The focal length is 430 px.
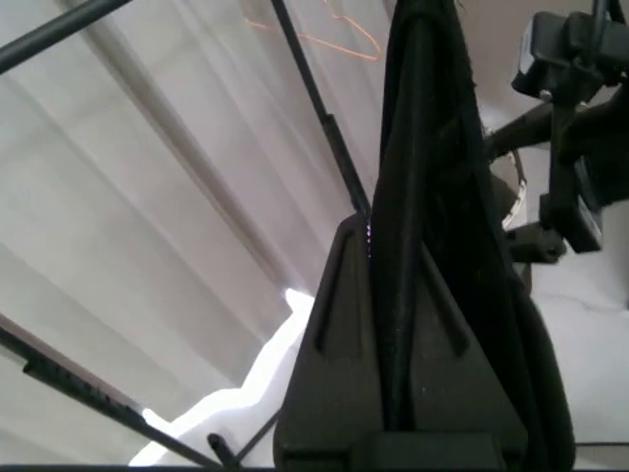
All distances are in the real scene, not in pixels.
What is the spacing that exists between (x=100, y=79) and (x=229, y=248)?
1.769 ft

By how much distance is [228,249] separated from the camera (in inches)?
48.78

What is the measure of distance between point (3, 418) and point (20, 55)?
907 millimetres

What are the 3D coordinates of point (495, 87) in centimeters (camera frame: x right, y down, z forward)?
(72.6, -59.6, 165.7)

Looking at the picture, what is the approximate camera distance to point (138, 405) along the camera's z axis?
1270 millimetres

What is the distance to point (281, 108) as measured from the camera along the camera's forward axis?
1180 mm

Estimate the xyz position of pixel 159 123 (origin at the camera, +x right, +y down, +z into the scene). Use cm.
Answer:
(-36.8, -26.6, 102.4)

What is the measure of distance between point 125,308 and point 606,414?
1201 millimetres

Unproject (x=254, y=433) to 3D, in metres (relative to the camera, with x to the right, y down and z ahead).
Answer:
(-0.179, 0.595, 1.278)

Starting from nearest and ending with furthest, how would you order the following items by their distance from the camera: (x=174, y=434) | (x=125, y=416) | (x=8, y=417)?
(x=125, y=416) → (x=8, y=417) → (x=174, y=434)

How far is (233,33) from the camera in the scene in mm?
1032

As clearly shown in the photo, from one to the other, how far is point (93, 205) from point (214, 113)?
36.2cm

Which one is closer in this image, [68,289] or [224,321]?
[68,289]

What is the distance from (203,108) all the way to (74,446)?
0.987 meters

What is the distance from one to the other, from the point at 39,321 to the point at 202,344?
419 millimetres

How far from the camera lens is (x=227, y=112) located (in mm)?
1109

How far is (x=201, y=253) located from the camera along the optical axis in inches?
46.68

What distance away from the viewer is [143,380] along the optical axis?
1.238 m

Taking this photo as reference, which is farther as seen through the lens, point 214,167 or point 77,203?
point 214,167

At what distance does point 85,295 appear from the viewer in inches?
40.76

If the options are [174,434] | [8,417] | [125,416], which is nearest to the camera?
[125,416]

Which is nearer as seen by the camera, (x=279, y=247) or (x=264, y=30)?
(x=264, y=30)

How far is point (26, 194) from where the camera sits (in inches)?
34.73
